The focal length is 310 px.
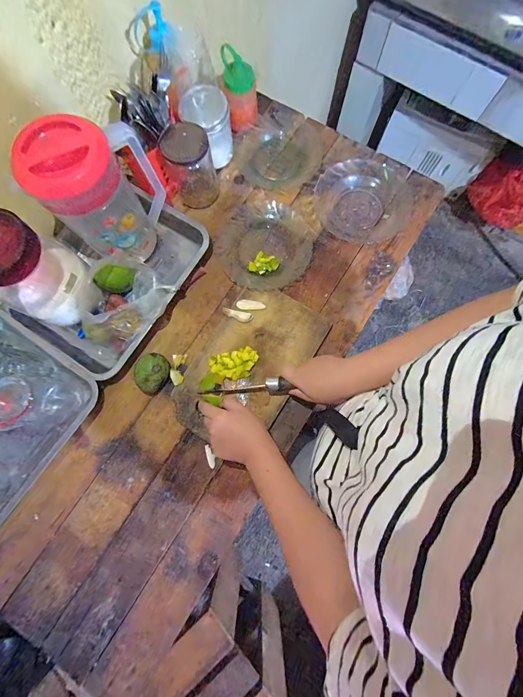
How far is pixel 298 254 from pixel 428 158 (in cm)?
118.0

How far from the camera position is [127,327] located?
0.524 m

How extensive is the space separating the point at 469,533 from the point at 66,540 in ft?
2.007

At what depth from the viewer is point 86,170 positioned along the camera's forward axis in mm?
410

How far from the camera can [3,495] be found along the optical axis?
1.700 ft

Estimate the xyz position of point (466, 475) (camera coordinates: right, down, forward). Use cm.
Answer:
(12.6, 7.8, 19.0)

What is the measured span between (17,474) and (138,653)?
0.349 metres

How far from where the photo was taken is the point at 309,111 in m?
1.264

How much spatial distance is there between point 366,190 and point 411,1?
31.85 inches

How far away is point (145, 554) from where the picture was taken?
0.508 metres

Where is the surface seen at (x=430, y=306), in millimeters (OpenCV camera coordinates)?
(741, -183, 1350)

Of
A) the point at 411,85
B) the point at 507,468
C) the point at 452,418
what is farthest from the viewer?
the point at 411,85

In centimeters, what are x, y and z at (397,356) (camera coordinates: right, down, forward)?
(17.5, 1.1, 39.5)

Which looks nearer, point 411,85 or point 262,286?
point 262,286

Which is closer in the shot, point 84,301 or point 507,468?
point 507,468

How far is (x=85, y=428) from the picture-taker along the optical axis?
1.822ft

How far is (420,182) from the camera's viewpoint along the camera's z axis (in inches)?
25.35

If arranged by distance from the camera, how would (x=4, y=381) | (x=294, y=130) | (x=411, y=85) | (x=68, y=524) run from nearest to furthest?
(x=4, y=381), (x=68, y=524), (x=294, y=130), (x=411, y=85)

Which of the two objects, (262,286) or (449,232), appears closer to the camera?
(262,286)

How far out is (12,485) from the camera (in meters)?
0.529

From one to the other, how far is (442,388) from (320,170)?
0.577 m

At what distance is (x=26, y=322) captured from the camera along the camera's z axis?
0.561 metres

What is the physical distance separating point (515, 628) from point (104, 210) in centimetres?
56.6
